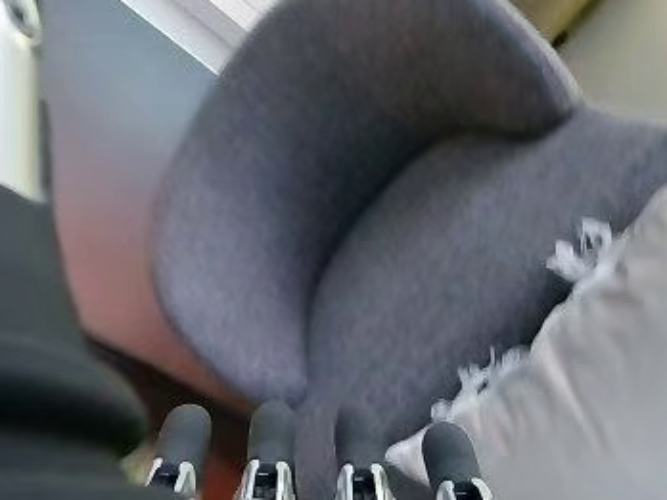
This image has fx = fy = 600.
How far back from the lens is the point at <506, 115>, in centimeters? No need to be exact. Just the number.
89
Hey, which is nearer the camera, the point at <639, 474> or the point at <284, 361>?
point at <639, 474>
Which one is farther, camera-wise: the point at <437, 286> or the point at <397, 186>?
point at <397, 186>
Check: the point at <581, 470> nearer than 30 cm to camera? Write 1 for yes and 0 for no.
0
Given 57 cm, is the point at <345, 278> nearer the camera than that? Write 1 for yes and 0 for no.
0
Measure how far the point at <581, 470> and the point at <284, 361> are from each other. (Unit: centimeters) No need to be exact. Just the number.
50
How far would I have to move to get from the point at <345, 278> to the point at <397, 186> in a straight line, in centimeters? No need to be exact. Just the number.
22
